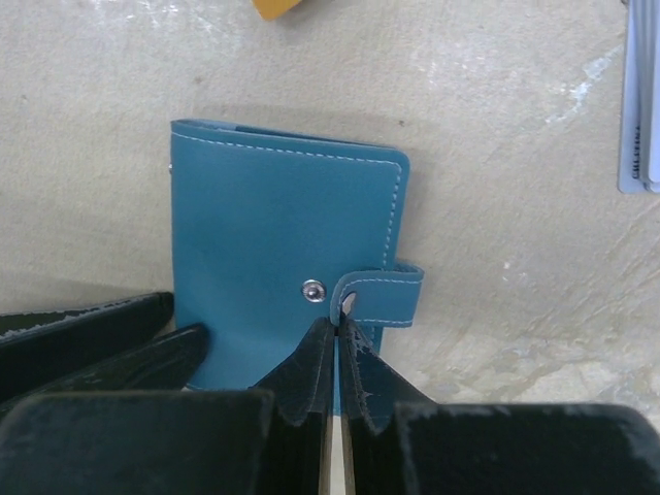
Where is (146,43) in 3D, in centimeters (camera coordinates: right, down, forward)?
(-5.9, -6.5, 14.6)

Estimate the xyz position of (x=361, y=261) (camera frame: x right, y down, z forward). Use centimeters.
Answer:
(1.1, 0.5, 14.9)

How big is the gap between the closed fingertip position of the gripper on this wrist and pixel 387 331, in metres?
0.04

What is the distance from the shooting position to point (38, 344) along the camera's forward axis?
5.57 inches

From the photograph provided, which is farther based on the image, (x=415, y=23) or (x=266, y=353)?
(x=266, y=353)

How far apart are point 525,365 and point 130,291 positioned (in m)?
0.16

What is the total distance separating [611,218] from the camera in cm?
15.4

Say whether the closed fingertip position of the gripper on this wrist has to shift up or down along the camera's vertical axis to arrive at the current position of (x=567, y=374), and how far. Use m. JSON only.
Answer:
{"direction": "down", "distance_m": 0.024}

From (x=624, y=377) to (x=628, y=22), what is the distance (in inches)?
5.24

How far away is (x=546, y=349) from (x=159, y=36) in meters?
0.18

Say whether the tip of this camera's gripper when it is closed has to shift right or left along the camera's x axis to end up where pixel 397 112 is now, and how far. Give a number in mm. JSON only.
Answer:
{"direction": "right", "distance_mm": 20}

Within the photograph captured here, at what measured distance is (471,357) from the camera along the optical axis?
7.03 inches

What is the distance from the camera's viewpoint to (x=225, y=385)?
17.5 centimetres

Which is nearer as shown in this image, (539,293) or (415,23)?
(415,23)

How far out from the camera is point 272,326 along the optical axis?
16.2cm

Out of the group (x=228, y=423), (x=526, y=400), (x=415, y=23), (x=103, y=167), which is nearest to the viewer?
(x=228, y=423)

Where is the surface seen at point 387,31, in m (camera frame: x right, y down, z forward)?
(0.018, -0.067, 0.139)

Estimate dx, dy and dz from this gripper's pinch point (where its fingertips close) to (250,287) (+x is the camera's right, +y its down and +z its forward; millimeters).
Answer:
(-30, -14, 10)

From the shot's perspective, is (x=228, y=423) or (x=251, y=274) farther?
(x=251, y=274)

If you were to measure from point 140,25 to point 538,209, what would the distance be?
146 mm

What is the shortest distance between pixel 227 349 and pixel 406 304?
6.9 centimetres

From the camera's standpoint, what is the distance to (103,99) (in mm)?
153

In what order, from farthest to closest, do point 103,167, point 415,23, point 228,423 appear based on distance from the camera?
point 103,167
point 415,23
point 228,423

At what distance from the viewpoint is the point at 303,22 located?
140mm

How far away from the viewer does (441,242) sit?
0.16 meters

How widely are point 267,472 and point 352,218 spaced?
114 mm

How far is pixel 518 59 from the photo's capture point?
139 millimetres
